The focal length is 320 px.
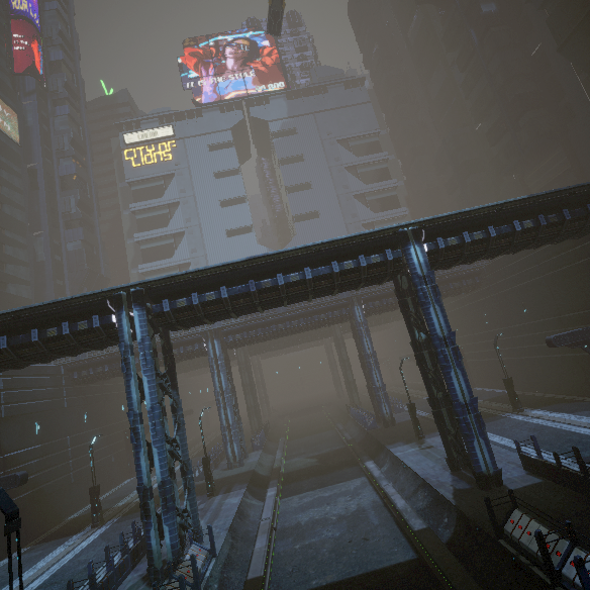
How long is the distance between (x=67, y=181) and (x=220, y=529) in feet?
201

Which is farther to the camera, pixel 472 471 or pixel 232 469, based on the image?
pixel 232 469

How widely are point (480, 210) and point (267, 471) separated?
24976mm

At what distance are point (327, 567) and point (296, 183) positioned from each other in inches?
2286

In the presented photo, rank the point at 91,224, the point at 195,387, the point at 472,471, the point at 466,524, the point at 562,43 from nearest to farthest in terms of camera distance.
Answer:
the point at 466,524 < the point at 472,471 < the point at 562,43 < the point at 91,224 < the point at 195,387

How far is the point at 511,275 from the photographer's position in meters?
27.3

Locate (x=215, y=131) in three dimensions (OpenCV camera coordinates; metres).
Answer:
(-15.32, -31.66, 63.88)

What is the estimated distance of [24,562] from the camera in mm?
18373

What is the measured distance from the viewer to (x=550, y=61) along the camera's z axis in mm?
35355

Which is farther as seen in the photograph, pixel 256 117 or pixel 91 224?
pixel 256 117

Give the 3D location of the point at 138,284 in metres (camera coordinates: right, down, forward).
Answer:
(-7.06, -0.48, 14.85)

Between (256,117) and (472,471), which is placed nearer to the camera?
(472,471)

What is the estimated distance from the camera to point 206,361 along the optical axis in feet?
144

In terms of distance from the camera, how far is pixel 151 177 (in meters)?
61.7

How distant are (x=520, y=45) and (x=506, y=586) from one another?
169 ft

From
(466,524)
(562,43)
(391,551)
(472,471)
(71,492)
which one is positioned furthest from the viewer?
(562,43)

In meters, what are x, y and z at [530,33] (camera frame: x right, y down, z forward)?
(27.10, -29.96, 37.07)

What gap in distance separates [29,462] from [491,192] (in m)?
59.4

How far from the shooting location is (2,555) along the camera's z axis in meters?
19.7

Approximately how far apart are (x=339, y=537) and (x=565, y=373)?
2132 cm

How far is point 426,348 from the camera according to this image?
17.0 metres

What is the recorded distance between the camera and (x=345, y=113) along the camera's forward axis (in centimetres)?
6469

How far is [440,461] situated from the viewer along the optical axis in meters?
17.6
